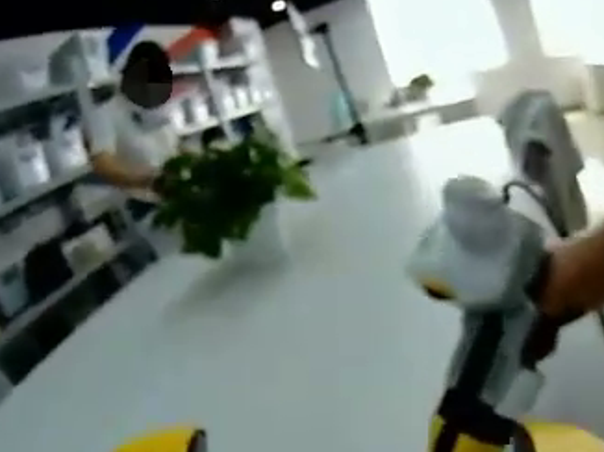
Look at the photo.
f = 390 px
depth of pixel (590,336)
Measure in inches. 12.7 inches.
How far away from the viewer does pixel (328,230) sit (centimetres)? 94.8 centimetres.
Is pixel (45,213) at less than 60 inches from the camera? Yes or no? No.
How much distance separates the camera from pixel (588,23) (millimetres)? 3466 millimetres.
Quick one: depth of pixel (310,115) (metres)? 5.125 metres.
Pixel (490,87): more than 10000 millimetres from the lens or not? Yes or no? No.
